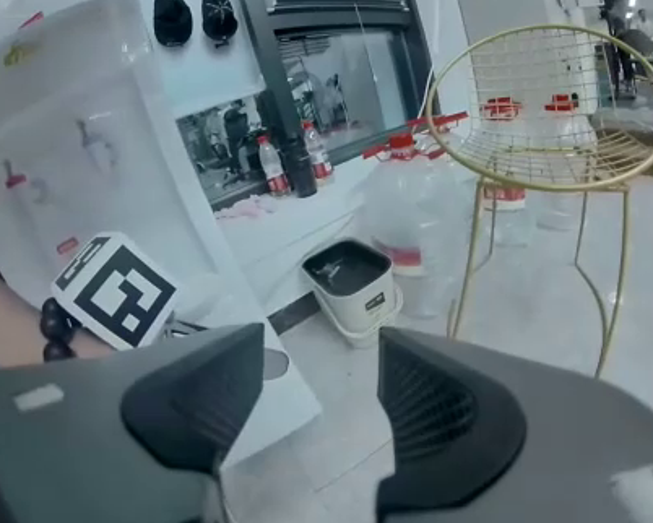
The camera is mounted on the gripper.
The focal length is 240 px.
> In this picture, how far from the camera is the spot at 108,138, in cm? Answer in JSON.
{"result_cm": 19.7}
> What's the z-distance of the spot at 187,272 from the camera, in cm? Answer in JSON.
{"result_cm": 32.3}
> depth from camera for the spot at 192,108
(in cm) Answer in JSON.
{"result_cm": 71.6}
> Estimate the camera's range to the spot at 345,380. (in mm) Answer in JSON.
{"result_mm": 642}
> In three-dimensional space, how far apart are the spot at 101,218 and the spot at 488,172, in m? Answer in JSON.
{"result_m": 0.583}
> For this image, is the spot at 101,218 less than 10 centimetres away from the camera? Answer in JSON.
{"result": false}
